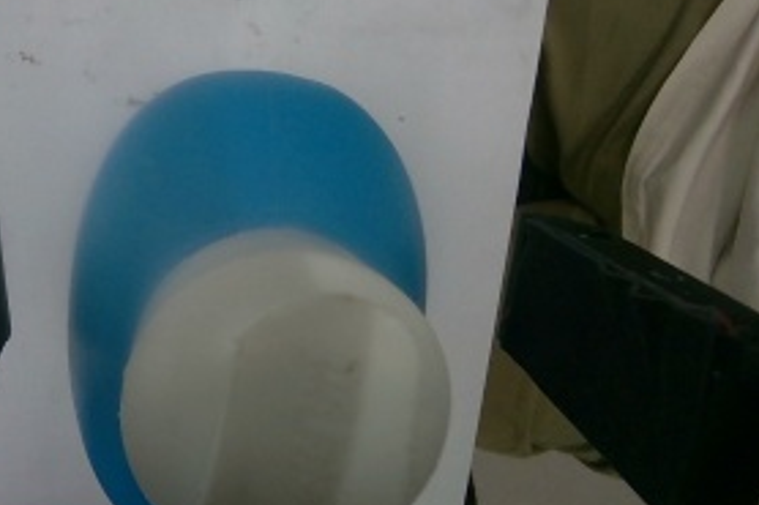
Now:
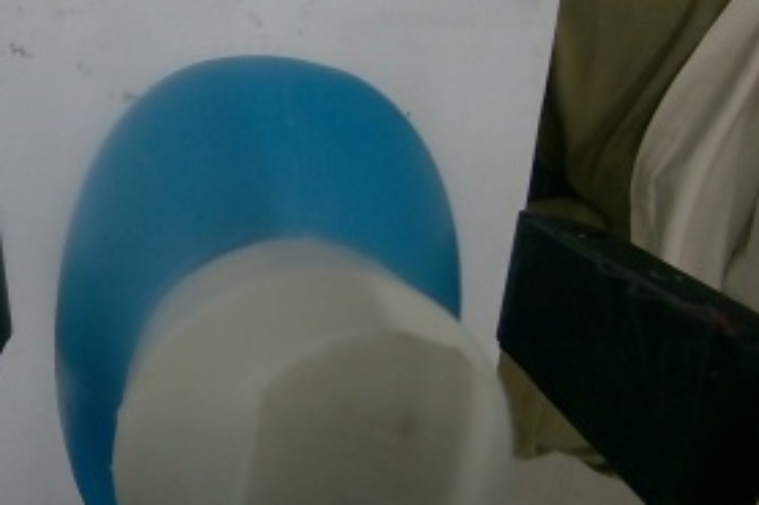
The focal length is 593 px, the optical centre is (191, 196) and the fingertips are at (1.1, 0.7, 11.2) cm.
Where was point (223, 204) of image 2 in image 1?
[217, 201]
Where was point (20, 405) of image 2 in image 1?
[27, 400]
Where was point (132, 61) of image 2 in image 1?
[136, 68]
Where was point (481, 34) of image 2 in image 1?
[470, 42]
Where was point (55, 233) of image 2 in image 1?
[67, 231]
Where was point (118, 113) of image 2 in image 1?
[125, 118]
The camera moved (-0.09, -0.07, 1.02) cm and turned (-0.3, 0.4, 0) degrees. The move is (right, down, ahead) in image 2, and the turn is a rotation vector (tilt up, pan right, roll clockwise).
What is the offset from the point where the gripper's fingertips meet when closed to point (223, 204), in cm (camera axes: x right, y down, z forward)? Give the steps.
Match in image 1: (217, 201)
Lens distortion: small
Corrected for the turn = (217, 201) rotated by (0.3, -0.4, 0) degrees = (213, 198)
Parallax in x = 213 - 223 = -10 px
Pixels from centre = 213 - 191 = 22 px
Depth = (focal length · move right - pixels from centre · move ahead) / parallax = (593 · (-0.09) - 22 · 1.02) / (-10) = (-53.37 - 22.44) / (-10) = -75.81 / (-10) = 7.6 cm
Right of the camera = (x - centre x) · depth / focal length = (223 - 191) · 7.6 / 593 = 0.4 cm
Down from the camera = (y - centre y) · depth / focal length = (204 - 196) · 7.6 / 593 = 0.1 cm
Offset = (right, down, depth) - fingertips = (0.4, 0.1, 7.6) - (1.1, 0.7, 11.2) = (-0.7, -0.6, -3.6) cm
Between the fingers? maybe
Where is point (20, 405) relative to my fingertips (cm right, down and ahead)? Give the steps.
Match in image 1: (27, 400)
Lens distortion: small
Corrected for the turn = (27, 400) rotated by (0.3, -0.4, 0) degrees = (23, 397)
Parallax in y = 397 - 405 = -8 px, too small to triangulate
Estimated depth ≈ 24.3 cm
Right of the camera = (x - centre x) · depth / focal length = (20 - 191) · 24.3 / 593 = -7.0 cm
Down from the camera = (y - centre y) · depth / focal length = (405 - 196) · 24.3 / 593 = 8.6 cm
Offset = (right, down, depth) - fingertips = (-7.0, 8.6, 24.3) - (1.1, 0.7, 11.2) = (-8.1, 7.9, 13.1) cm
Between the fingers? no
